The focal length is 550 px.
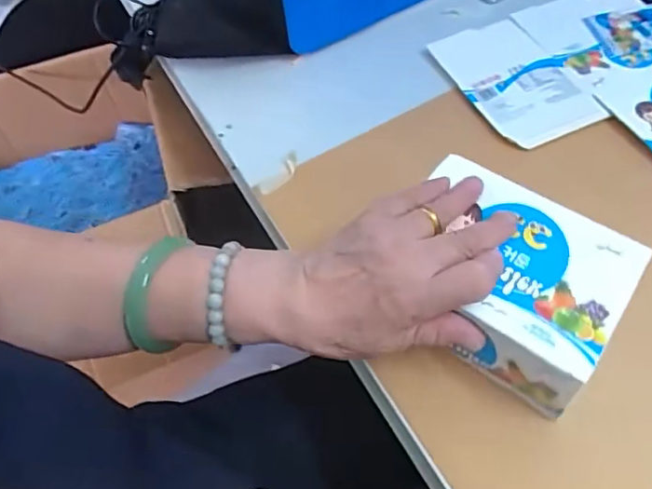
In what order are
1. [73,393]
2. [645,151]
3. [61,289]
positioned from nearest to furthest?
1. [73,393]
2. [61,289]
3. [645,151]

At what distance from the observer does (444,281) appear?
0.322 m

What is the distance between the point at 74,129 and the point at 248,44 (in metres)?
0.448

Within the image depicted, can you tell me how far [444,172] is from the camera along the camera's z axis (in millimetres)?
382

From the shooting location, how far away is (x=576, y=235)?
352 mm

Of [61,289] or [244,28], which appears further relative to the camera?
[244,28]

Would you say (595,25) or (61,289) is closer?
(61,289)

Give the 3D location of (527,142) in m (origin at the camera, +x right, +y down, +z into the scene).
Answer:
(0.182, -0.094, 0.483)

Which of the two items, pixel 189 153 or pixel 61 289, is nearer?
pixel 61 289

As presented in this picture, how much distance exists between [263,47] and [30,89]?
422 millimetres

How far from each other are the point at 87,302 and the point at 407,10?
1.512ft

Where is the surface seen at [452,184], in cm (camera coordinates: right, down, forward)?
(8.8, -4.3, 38.0)

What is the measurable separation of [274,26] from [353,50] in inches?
3.59

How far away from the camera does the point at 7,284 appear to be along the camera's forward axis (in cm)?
35.5

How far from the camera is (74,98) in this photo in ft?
2.661

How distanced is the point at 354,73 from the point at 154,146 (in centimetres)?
42.4

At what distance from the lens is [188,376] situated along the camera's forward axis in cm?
60.7

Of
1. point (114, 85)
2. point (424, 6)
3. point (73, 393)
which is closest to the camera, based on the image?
point (73, 393)

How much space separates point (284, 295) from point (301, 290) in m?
0.011

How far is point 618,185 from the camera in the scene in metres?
0.455

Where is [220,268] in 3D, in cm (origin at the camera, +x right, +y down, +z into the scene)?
(-6.7, 1.3, 35.7)

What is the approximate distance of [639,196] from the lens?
1.475 feet

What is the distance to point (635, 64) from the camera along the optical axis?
517mm
